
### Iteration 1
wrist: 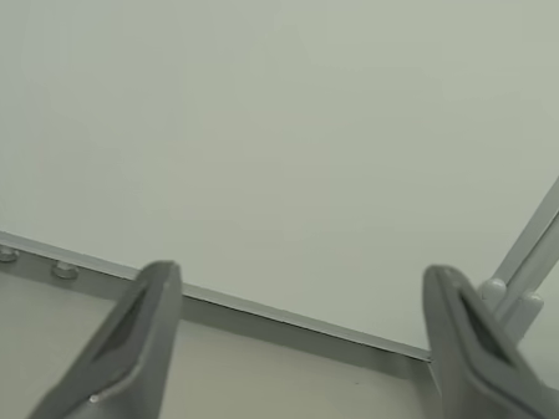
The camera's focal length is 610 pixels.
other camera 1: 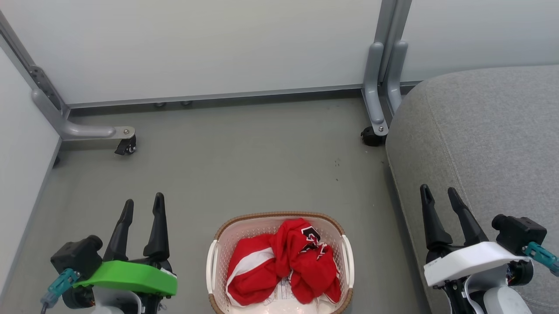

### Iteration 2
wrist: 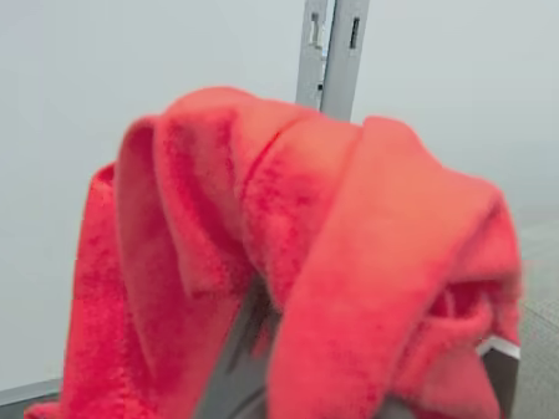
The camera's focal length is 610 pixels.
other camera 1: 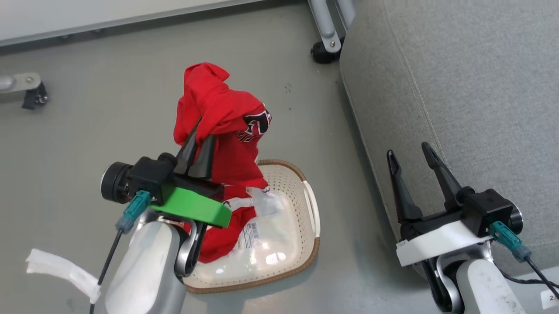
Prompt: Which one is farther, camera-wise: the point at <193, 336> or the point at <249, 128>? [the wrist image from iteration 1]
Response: the point at <193, 336>

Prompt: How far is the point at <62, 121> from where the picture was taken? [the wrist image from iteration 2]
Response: ~598 mm

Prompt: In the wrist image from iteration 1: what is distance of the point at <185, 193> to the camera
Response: ~790 mm

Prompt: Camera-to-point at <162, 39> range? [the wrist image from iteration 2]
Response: ~616 mm

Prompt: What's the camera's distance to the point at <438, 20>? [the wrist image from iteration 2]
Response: ~766 mm

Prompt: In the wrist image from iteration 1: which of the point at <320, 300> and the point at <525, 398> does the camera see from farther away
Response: the point at <320, 300>

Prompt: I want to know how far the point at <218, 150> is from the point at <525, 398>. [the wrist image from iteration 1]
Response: ~707 mm

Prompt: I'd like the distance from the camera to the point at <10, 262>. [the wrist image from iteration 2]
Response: ~625 mm

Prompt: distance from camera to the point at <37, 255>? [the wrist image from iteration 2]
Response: ~638 mm

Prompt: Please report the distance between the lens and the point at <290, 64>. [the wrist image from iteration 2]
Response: ~695 mm

